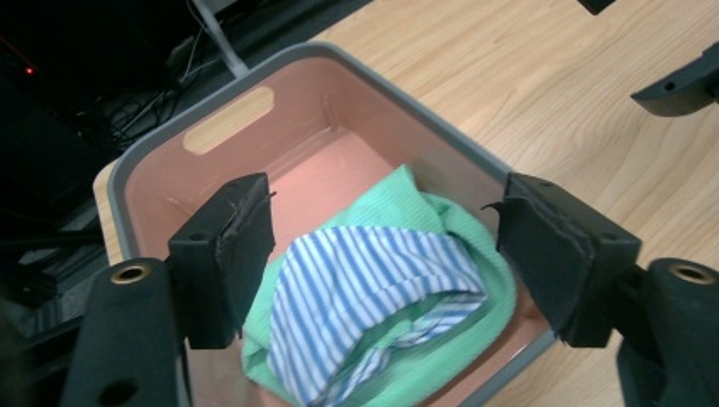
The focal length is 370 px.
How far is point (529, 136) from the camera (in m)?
0.300
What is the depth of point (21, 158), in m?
1.112
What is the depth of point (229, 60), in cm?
163.6
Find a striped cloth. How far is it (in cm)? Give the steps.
Pixel: (360, 270)
Edge pixels: (269, 354), (447, 234)
Apparent size = √((447 - 269)² + (354 - 234)²) = 215 px
Real size ≈ 13.7 cm
Distance = focal length · real size / apparent size = 370 · 13.7 / 215 = 23.6 cm
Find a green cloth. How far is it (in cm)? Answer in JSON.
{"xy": [392, 206], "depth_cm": 26.2}
